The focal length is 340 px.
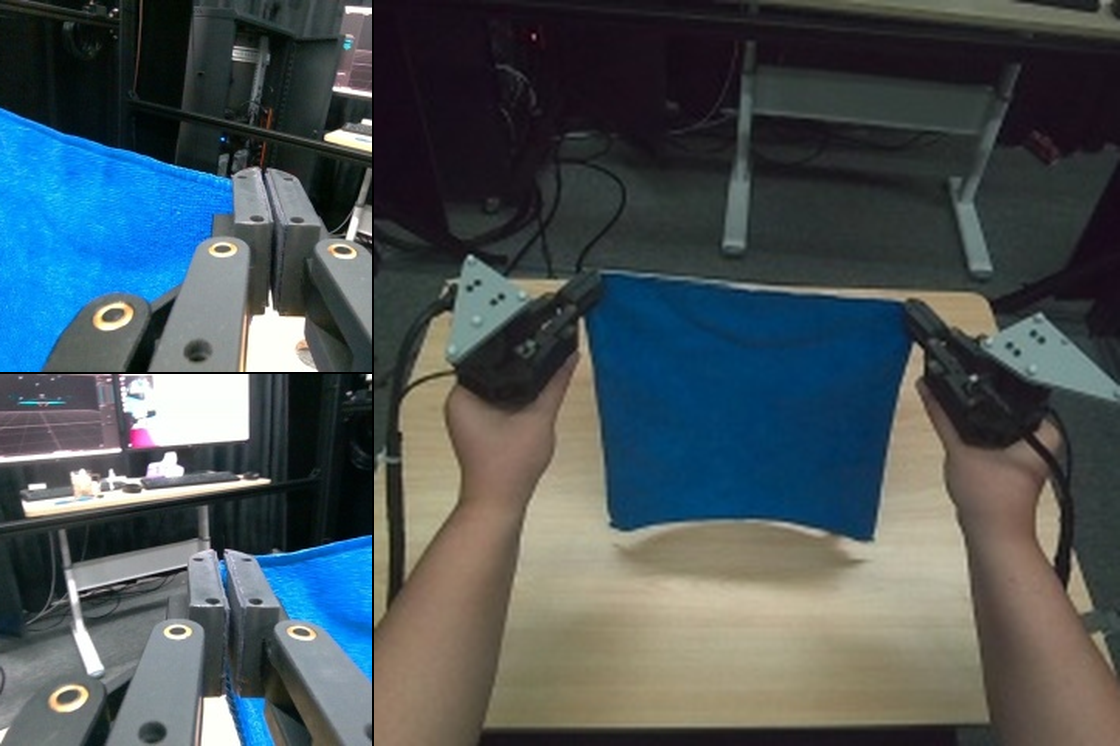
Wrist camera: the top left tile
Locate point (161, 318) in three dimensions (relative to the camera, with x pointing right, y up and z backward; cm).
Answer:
(-0.4, -2.5, -6.6)

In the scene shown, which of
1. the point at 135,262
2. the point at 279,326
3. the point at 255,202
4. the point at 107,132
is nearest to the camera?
the point at 255,202

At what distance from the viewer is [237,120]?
204.0 cm

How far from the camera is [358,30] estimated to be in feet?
4.25

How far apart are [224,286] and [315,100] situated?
5.228 ft

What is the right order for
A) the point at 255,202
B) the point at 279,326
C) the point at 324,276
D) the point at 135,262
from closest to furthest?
the point at 324,276 < the point at 255,202 < the point at 135,262 < the point at 279,326

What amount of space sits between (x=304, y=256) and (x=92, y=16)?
1.50m

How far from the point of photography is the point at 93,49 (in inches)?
57.47

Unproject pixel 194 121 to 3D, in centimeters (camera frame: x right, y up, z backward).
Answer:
(3.8, 25.1, -132.6)

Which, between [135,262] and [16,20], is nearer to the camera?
[135,262]

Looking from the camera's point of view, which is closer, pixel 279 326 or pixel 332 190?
pixel 279 326

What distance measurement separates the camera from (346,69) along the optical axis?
1353 millimetres

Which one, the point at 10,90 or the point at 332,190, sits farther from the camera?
the point at 332,190

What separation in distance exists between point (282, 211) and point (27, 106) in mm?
1455

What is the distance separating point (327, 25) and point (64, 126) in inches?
58.11

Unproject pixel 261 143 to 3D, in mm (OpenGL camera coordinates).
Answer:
(467, 263, -2039)

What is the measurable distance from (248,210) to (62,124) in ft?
4.97

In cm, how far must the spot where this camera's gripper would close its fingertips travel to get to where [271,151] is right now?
198.9

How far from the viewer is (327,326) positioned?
67 mm

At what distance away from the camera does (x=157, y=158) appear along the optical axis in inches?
64.21

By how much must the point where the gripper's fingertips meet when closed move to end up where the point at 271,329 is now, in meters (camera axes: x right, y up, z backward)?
(0.092, -0.189, -0.336)

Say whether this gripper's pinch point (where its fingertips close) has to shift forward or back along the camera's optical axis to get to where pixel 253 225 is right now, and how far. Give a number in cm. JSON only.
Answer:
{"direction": "back", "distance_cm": 3.1}

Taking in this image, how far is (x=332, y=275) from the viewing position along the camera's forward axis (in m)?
0.06

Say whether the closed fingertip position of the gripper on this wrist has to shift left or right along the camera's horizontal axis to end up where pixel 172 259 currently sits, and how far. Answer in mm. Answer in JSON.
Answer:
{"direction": "left", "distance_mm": 30}

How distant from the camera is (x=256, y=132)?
1147mm

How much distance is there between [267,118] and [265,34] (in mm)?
470

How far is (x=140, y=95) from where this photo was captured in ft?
5.16
